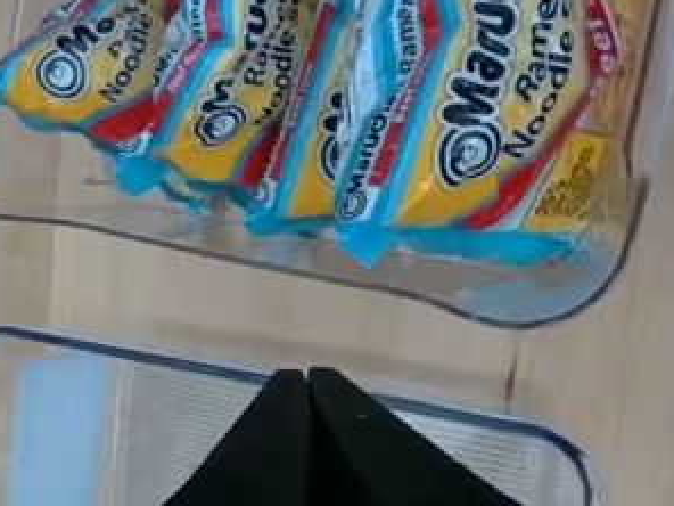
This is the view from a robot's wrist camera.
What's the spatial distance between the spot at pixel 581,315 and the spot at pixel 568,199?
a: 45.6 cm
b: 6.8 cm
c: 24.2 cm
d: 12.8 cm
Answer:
b
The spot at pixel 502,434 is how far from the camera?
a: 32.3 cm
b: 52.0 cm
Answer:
a
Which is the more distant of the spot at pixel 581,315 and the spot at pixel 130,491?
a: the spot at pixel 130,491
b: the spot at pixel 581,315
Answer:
a
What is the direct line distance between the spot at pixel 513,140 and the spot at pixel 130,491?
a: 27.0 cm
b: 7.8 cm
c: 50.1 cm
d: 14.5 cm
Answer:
a
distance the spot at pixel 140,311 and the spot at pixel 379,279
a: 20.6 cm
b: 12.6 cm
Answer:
b
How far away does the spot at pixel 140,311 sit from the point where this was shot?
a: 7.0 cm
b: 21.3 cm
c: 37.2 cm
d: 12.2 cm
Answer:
c
